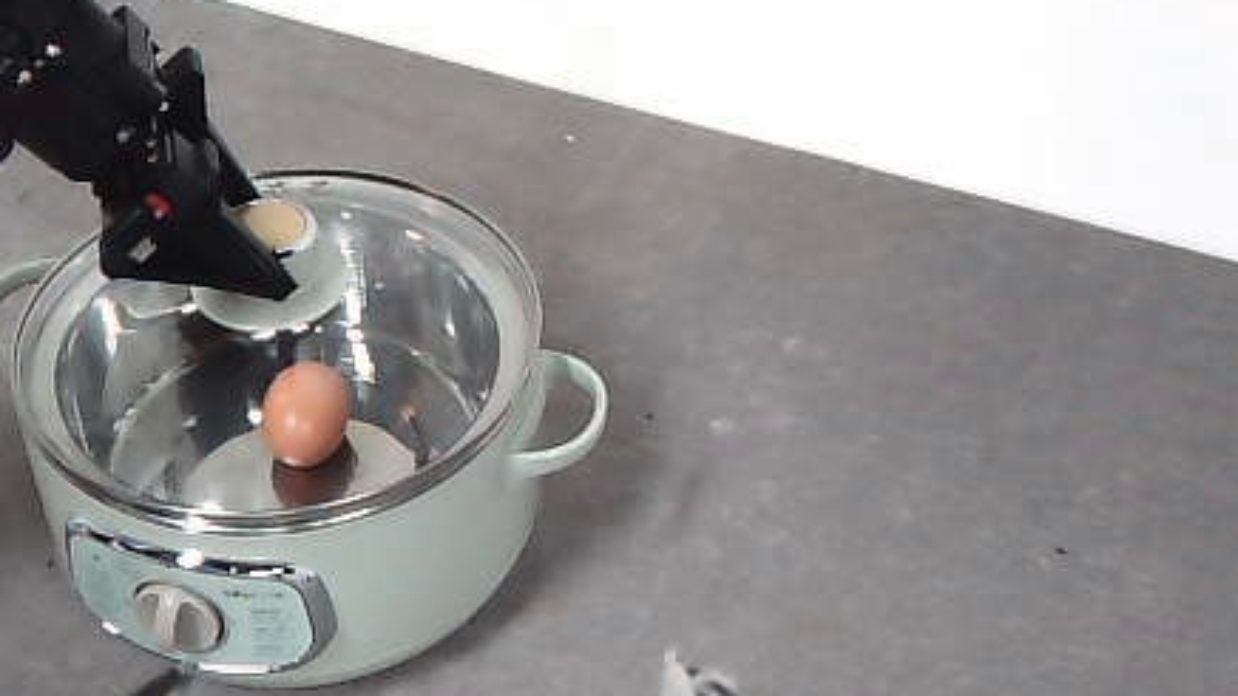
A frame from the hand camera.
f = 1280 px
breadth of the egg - 4.3 centimeters
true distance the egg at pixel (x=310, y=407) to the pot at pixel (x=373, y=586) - 11.8 centimeters
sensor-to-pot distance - 54.1 centimeters
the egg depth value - 62.1 centimeters
